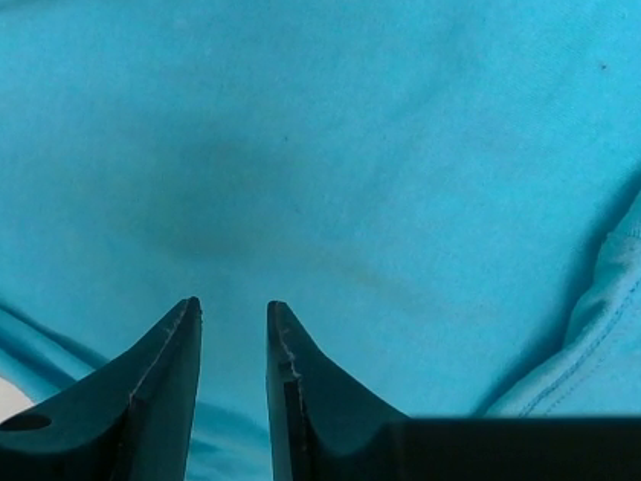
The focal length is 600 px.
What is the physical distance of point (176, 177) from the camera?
0.171 m

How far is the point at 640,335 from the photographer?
0.184 m

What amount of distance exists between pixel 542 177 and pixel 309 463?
13.0 centimetres

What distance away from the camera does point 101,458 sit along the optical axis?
59 millimetres

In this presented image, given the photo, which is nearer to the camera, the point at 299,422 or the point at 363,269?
the point at 299,422

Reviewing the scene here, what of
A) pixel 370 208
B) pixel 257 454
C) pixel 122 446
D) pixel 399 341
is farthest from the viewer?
pixel 257 454

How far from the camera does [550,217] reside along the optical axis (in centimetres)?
17.6

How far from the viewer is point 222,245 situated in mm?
181

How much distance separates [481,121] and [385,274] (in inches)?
2.07

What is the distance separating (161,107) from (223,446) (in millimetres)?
128

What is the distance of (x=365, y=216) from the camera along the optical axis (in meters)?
0.176

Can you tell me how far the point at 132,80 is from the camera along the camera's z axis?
0.158 m

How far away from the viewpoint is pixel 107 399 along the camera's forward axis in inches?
3.30

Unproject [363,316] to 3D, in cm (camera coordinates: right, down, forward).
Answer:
(1.3, 2.4, 19.3)

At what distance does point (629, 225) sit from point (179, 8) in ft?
0.430

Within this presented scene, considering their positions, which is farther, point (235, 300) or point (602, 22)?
point (235, 300)

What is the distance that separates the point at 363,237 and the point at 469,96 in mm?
49

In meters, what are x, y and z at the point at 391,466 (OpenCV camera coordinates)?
(0.005, 0.015, 0.040)

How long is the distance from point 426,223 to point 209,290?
70mm

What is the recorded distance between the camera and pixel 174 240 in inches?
7.11

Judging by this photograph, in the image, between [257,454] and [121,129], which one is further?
[257,454]

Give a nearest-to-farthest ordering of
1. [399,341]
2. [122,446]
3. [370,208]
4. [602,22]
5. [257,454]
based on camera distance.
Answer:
[122,446]
[602,22]
[370,208]
[399,341]
[257,454]

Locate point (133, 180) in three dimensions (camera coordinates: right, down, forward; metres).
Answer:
(-0.055, -0.018, 0.171)
